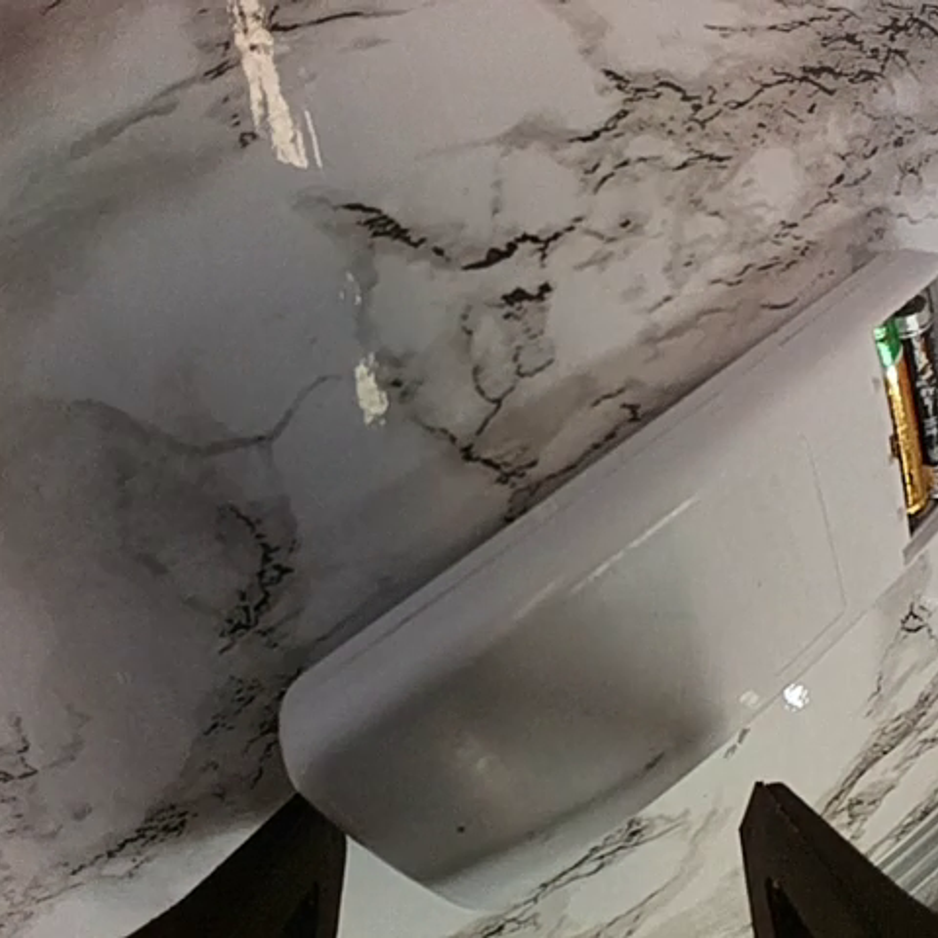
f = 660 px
What is the remaining forward travel for the fingers to reach the golden-orange battery? Use a full sentence. Only counting the approach direction, the golden-orange battery is forward of the fingertip plane by 3.4 cm.
How far must the arm move sideways so the gripper is aligned with the golden-orange battery? Use a full sentence. Relative to the jaws, the side-to-side position of the golden-orange battery is 6.4 cm to the right.
In the picture from the camera on the wrist, what's the up/down difference between the golden-orange battery and the gripper's direction line? Use a full sentence. In the gripper's frame, the golden-orange battery sits relative to its pointing line, up or down, at 5.1 cm up.
